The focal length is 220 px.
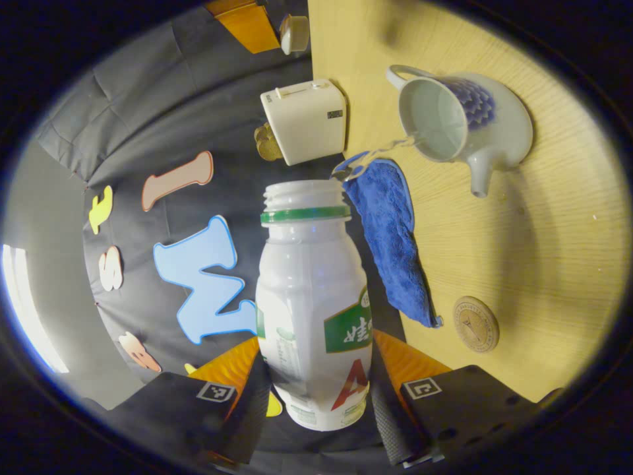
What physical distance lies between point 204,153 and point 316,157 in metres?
0.411

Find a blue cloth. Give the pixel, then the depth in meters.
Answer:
(390, 250), 0.389 meters

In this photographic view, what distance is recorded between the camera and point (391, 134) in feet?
0.968

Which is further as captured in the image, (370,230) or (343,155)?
(343,155)

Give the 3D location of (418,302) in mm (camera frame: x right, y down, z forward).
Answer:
(189, 135, 341)

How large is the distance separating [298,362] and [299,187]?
8.6 centimetres

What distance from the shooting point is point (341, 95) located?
0.373 meters

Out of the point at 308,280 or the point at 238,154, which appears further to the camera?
the point at 238,154

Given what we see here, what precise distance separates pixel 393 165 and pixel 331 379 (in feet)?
1.147

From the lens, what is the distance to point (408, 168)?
293 millimetres

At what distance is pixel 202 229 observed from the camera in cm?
59.5

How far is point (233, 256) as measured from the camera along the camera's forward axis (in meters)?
0.574

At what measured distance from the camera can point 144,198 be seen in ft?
2.114

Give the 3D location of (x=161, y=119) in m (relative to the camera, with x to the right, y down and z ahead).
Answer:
(-0.768, -0.677, 0.666)

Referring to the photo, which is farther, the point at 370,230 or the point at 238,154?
the point at 238,154

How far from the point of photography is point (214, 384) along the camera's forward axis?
0.063 m

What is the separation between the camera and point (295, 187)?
0.084m

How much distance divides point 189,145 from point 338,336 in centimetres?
87.4

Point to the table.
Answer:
(551, 250)

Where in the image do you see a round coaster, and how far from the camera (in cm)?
(475, 323), 20.7 cm

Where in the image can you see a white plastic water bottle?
[313,291]
